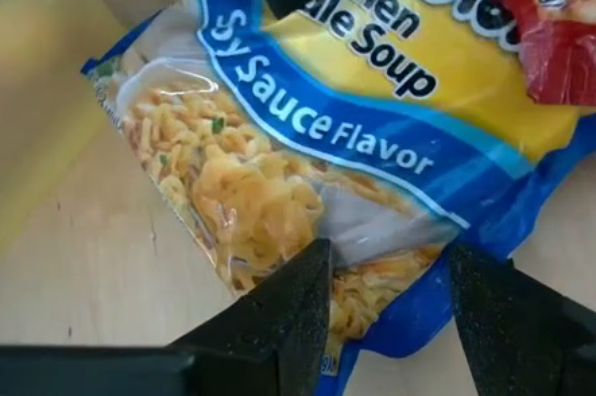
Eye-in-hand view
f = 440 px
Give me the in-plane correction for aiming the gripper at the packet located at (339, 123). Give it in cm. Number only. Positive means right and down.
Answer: -1, -3
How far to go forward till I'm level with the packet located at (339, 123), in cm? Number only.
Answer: 1
